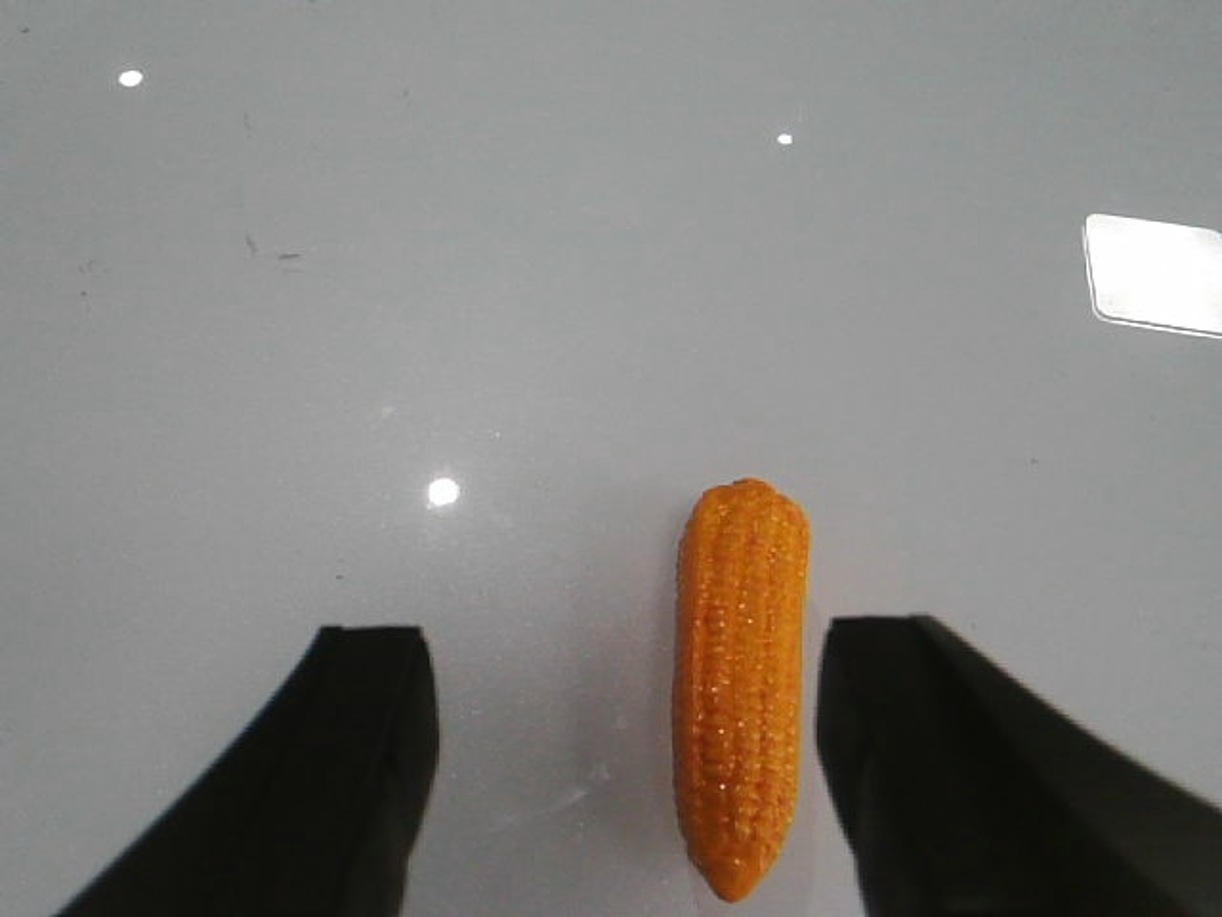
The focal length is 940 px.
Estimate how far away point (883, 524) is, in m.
0.375
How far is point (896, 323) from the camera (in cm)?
43.6
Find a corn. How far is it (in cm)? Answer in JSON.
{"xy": [745, 549], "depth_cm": 32.0}
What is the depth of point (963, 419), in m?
0.405
